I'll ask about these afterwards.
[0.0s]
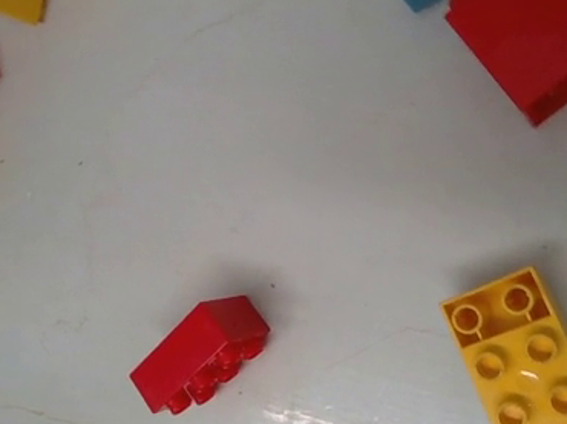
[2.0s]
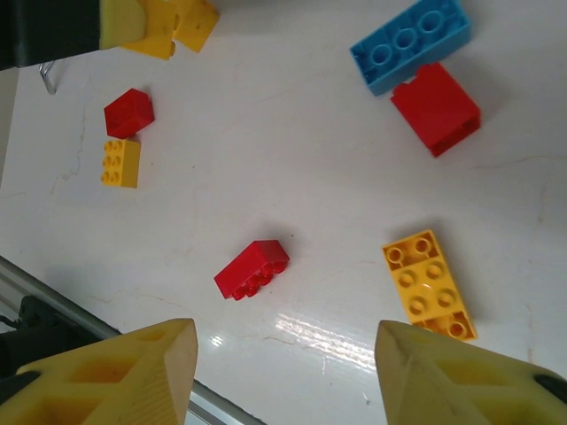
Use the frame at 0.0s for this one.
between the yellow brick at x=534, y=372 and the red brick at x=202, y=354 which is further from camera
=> red brick
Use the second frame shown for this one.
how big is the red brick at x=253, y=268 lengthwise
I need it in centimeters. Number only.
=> 5.6
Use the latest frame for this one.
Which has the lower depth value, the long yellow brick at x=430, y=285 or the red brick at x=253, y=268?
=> long yellow brick
